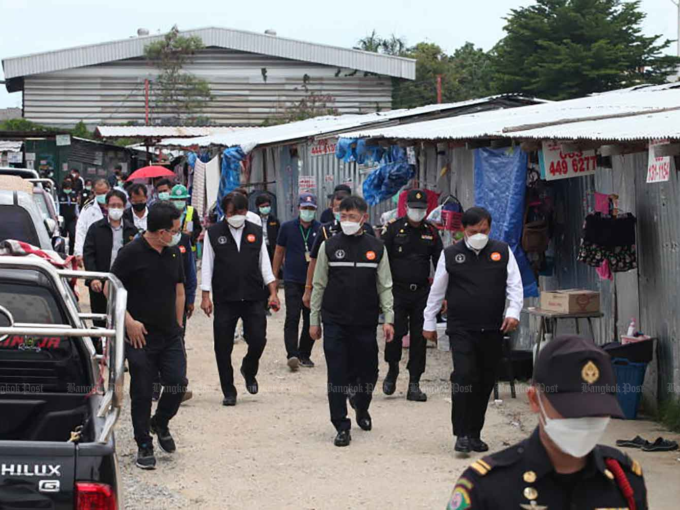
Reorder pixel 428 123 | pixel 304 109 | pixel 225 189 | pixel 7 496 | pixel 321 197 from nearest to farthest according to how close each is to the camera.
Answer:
pixel 7 496, pixel 428 123, pixel 321 197, pixel 225 189, pixel 304 109

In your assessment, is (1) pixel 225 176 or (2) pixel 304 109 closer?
(1) pixel 225 176

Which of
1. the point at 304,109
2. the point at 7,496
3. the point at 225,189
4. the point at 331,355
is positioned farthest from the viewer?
the point at 304,109

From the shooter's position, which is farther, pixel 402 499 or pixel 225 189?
pixel 225 189

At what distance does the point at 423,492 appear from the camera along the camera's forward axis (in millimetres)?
7958

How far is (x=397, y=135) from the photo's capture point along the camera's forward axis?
1405 centimetres

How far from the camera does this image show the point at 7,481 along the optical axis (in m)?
4.36

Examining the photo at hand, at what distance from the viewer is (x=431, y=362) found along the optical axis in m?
13.2

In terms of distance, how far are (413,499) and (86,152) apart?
33336mm

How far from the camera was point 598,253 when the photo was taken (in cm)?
1032

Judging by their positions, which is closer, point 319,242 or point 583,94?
point 319,242

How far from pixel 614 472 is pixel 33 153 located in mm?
38262

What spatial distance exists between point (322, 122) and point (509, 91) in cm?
2738

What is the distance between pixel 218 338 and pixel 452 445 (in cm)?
244

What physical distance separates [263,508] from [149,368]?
137 cm

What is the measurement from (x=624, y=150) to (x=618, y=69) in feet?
136

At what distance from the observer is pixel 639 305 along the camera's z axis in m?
10.5

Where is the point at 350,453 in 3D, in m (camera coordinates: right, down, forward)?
(0.08, 1.50, 9.08)

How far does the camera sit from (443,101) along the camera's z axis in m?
57.0

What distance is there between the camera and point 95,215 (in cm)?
1323

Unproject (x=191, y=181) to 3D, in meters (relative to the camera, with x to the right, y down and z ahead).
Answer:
(-3.78, -1.85, 30.49)

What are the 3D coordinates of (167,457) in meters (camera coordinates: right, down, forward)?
(-1.28, 1.50, 8.93)

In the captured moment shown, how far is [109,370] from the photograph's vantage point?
5641 mm
